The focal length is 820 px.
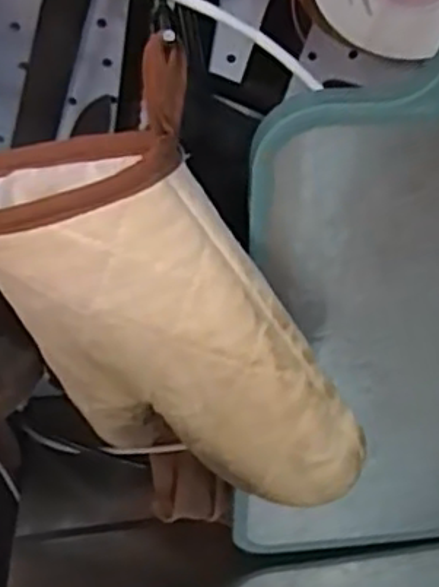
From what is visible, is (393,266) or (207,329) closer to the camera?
(207,329)

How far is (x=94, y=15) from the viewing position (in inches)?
18.89

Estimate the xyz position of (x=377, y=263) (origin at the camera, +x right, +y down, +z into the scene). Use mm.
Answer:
(72, -14, 373)

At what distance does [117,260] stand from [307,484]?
0.464ft

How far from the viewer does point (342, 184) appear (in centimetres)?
34.1

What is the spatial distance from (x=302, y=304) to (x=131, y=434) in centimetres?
12.6

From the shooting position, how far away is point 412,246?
0.368m

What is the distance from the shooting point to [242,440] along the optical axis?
375 mm

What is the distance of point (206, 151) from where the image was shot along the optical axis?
348 millimetres

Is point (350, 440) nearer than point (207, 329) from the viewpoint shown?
No

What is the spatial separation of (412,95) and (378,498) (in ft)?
0.981

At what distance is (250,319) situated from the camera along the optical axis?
343mm

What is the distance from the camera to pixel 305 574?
1.926 ft

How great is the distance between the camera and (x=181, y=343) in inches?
13.67

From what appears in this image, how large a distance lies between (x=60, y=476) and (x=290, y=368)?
363 millimetres

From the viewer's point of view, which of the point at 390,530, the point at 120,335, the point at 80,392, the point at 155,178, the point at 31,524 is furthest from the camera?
the point at 31,524

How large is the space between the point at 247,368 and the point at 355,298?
0.071m

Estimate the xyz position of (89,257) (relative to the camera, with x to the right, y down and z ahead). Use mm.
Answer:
(-52, -14, 332)

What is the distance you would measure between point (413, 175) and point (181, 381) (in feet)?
0.438

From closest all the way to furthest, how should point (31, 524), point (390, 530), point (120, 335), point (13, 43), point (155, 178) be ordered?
point (155, 178) → point (120, 335) → point (13, 43) → point (390, 530) → point (31, 524)

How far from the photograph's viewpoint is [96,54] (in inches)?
19.62

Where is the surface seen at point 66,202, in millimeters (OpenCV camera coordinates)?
(-59, -35, 321)

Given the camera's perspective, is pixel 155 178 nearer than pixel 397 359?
Yes
